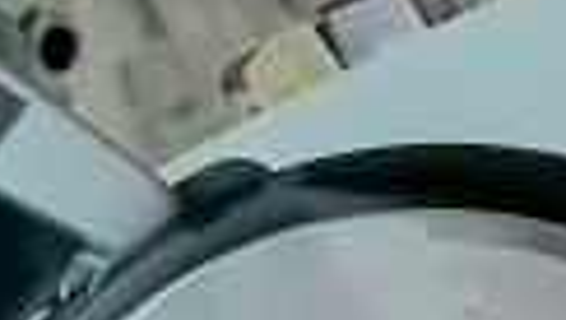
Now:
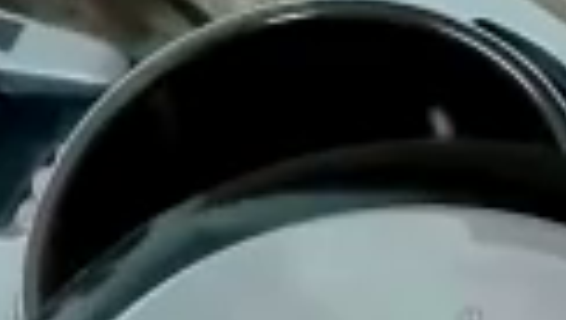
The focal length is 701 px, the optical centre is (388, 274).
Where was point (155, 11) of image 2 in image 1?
out of view
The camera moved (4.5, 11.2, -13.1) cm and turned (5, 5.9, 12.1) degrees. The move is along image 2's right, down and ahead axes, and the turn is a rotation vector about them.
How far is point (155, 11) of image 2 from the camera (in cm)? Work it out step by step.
Same point in image 1: out of view, so can't triangulate
Depth ≈ 177.1 cm
